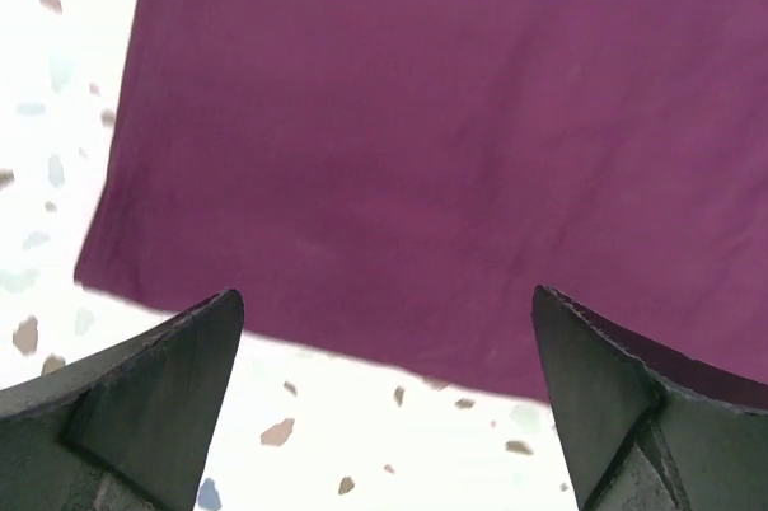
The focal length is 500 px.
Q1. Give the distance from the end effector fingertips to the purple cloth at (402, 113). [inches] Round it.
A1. approx. 5 inches

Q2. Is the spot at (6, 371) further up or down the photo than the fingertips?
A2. down

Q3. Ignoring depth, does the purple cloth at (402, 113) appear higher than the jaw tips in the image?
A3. yes

